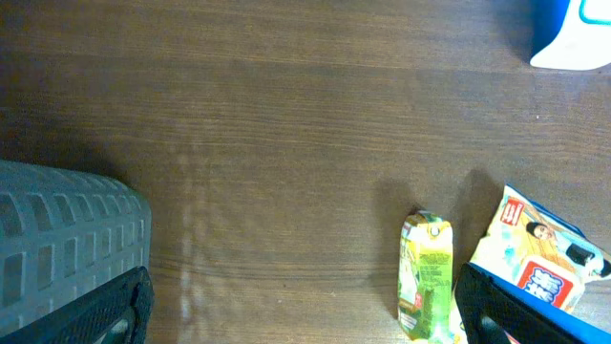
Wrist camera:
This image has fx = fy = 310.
Is moving up or moving down in the wrist cam view what aims the gripper at the white barcode scanner? up
What forward advance puts the fingertips level with the white barcode scanner? (in millimeters) Roughly is fine. about 301 millimetres
Is the white barcode scanner positioned to the left or right of the gripper in this frame? right
